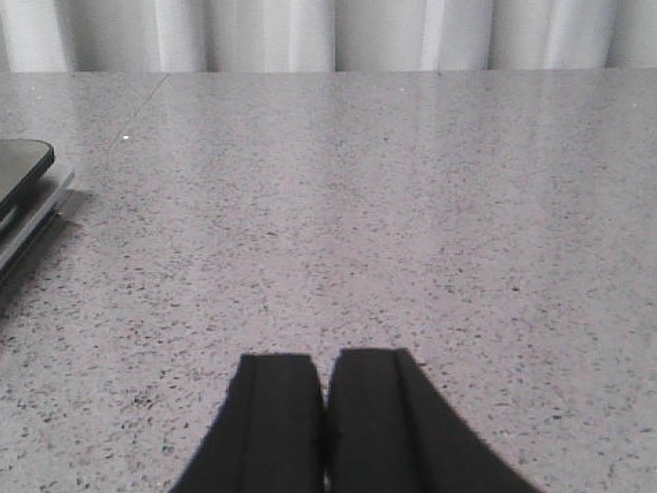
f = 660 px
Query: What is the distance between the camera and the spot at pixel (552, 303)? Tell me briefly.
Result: 29.8 cm from the camera.
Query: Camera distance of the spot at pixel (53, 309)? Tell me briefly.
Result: 29.0 cm.
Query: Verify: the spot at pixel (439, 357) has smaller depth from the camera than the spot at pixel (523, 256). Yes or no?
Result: yes
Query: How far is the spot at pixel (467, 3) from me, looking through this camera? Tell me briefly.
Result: The spot at pixel (467, 3) sits about 65.7 cm away.
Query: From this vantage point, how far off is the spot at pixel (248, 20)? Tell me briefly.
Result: Looks like 68.4 cm.
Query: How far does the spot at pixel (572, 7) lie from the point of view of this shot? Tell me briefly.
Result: It's 65.8 cm away.
